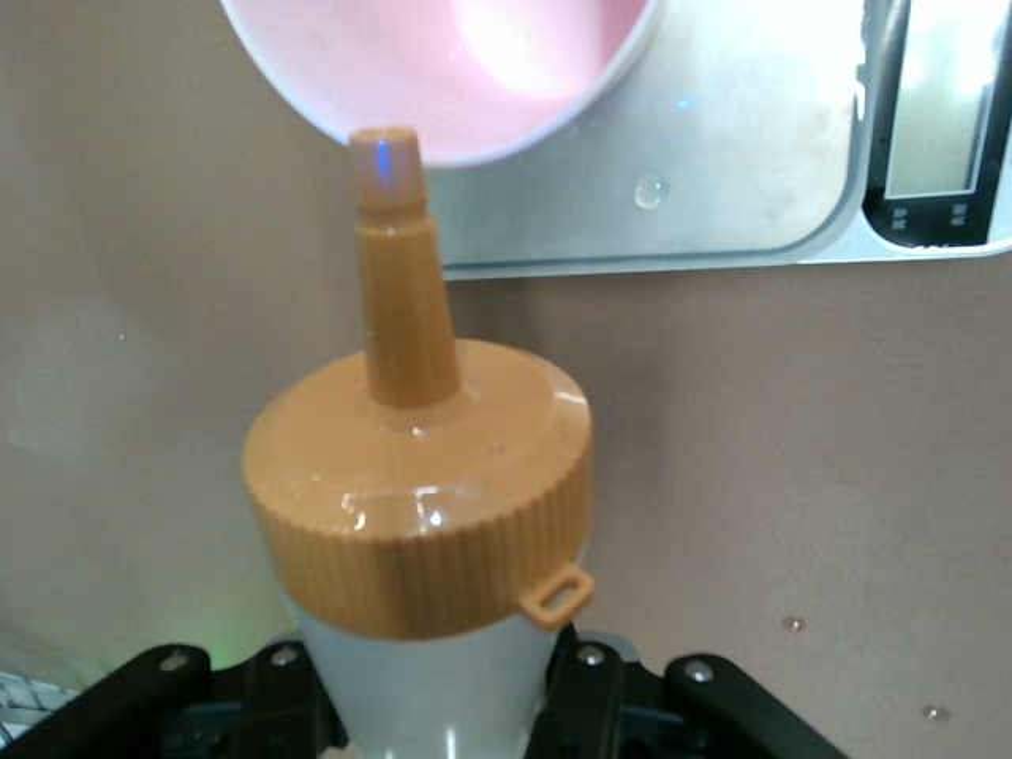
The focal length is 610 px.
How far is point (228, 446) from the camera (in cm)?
31.4
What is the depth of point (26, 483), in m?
0.38
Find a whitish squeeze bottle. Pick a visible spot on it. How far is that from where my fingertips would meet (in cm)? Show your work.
Where the fingertips would meet: at (469, 604), depth ≈ 16.4 cm
Whitish squeeze bottle: at (421, 521), depth ≈ 6.8 cm
Ahead = object depth - fingertip depth = 6.8 - 16.4 = -9.6 cm
Right of the fingertips ≈ 0.1 cm
Down from the fingertips ≈ -4.4 cm
Distance = √(ahead² + right² + down²) = √((-9.6)² + 0.1² + (-4.4)²) = 10.6 cm
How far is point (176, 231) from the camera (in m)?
0.27
